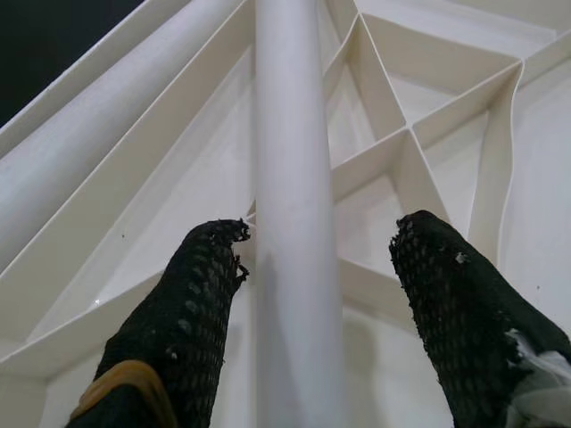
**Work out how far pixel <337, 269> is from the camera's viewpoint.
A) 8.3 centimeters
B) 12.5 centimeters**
B) 12.5 centimeters

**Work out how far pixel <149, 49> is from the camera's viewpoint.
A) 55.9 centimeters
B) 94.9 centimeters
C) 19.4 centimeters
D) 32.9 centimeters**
C) 19.4 centimeters

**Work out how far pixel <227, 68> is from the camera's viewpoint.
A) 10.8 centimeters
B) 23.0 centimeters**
B) 23.0 centimeters

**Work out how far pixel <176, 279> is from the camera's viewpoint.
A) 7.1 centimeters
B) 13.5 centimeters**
A) 7.1 centimeters

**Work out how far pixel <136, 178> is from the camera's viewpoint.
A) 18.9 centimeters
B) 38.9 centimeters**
A) 18.9 centimeters

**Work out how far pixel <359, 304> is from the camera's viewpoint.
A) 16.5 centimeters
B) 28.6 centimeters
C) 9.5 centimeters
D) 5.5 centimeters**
A) 16.5 centimeters

